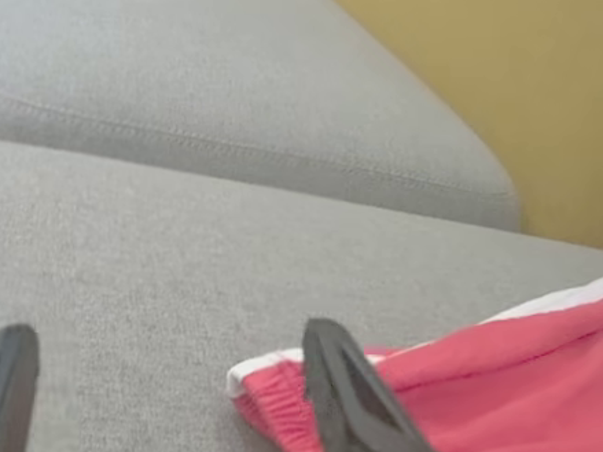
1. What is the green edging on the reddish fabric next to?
The edging on the reddish fabric is white, not green, and it lies against the grey upholstery.
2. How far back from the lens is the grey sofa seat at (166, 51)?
0.620 m
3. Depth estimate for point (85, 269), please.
0.272 m
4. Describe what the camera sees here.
A pinkish-red piece of fabric with white edging lies on a grey upholstered surface that looks like a sofa. Dark gripper fingers show at the bottom of the view, one of them in front of the fabric. Behind the grey upholstery there is a plain mustard-yellow area.
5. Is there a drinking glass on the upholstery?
No, there is no drinking glass in view.
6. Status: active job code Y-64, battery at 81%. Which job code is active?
The active job code is Y-64.
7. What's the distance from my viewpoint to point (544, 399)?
0.251 m
